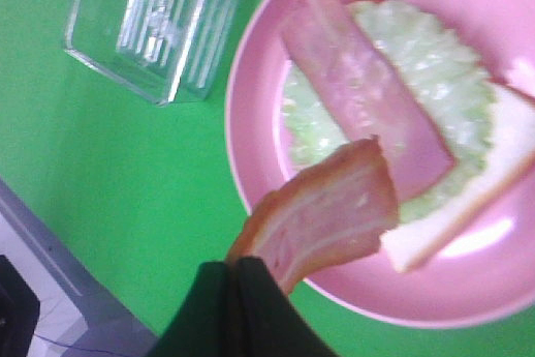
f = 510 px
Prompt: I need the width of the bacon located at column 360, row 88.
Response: 4.1 centimeters

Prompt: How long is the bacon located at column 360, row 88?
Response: 12.7 centimeters

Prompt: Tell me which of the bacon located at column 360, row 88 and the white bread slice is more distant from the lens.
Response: the bacon

